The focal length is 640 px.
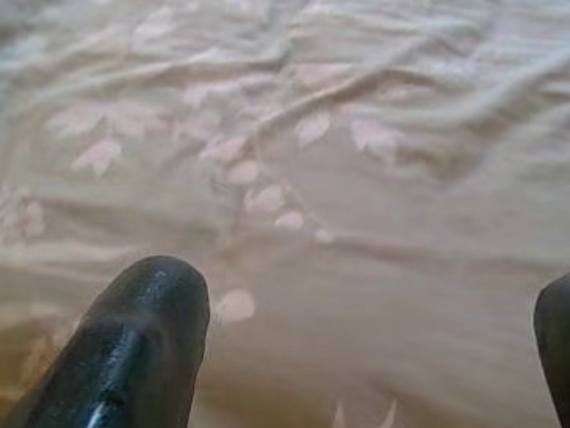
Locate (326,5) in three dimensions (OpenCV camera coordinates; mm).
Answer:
(32, -163, 507)

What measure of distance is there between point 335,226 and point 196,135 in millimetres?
112

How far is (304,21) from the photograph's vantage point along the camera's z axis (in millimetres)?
493

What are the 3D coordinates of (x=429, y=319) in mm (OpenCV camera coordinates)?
(77, 56, 329)

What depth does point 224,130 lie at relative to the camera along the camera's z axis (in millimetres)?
416

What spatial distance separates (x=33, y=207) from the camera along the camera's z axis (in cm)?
37.4

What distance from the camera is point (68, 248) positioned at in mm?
357

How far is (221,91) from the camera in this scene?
0.439 m

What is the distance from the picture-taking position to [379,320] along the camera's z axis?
32.9 centimetres

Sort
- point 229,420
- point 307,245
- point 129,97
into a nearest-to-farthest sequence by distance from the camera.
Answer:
1. point 229,420
2. point 307,245
3. point 129,97

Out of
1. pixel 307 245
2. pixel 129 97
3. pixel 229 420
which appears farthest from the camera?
pixel 129 97

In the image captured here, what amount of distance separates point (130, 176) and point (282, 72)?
13.5cm

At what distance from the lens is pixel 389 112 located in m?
0.428

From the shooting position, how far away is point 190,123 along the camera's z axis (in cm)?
41.9

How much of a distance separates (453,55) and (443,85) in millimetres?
37

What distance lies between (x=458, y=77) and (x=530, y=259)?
0.160 meters

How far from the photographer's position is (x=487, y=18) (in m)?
0.501

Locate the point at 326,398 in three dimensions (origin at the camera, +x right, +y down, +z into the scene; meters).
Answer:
(0.020, 0.092, 0.308)

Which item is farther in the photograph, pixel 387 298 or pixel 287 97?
pixel 287 97

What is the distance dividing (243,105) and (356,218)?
11.8cm

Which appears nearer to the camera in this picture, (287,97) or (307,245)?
(307,245)

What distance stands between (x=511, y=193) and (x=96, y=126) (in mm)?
265

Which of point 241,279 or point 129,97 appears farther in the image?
point 129,97
